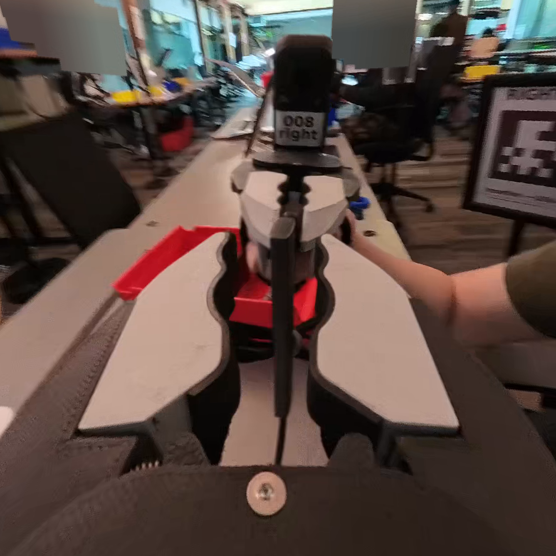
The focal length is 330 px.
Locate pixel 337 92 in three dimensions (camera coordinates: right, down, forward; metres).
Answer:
(0.363, -1.153, 2.019)

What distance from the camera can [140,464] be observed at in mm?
63

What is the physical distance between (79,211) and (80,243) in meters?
0.103

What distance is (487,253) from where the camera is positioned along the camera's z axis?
1.968 metres

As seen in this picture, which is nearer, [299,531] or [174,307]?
[299,531]

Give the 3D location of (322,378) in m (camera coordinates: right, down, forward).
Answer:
(0.009, 0.021, 0.073)

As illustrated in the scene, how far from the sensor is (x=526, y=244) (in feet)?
6.747

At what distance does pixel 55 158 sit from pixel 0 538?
117.4 cm

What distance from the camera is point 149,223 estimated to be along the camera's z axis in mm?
1019

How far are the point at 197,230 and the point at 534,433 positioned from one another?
0.640 metres

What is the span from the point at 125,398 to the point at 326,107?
0.834ft

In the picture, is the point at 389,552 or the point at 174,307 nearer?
the point at 389,552

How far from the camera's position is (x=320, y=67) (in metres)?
0.233

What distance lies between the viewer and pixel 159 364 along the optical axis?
2.97 inches

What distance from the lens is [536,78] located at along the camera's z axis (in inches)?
24.83

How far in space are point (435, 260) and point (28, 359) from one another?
6.335ft

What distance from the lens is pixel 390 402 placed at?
0.068 meters

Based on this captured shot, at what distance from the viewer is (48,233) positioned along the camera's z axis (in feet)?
8.763

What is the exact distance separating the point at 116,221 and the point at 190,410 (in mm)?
1245

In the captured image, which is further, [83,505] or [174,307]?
[174,307]

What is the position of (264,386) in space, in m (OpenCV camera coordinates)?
(-0.020, 0.144, 0.459)
